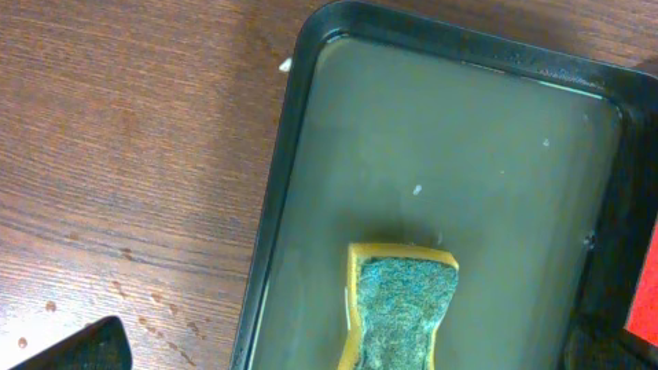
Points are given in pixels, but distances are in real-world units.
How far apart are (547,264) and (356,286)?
0.113 metres

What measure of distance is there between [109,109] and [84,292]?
103 millimetres

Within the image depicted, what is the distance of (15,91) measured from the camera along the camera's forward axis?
0.818 ft

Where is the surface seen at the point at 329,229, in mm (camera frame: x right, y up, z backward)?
(0, -24, -248)

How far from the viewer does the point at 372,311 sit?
225 millimetres

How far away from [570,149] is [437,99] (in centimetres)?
8.0

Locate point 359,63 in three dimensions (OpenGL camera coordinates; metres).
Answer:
(0.017, 0.065, -0.240)

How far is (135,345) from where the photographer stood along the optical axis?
25.9 centimetres

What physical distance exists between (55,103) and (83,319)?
0.121 meters

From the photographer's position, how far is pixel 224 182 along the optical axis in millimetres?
251

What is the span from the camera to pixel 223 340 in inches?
10.16

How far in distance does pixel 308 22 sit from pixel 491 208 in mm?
140

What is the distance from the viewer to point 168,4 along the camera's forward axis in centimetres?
24.5

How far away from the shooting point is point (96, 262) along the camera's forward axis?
0.256m

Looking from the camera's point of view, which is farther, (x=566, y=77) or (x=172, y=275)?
(x=172, y=275)

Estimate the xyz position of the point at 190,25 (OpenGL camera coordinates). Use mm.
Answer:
(-75, 87, -245)

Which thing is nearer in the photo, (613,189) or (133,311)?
(613,189)

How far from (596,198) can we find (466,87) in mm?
98

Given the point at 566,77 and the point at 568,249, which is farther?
the point at 568,249

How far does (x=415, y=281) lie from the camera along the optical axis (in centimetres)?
22.4

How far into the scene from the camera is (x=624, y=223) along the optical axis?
0.225 meters
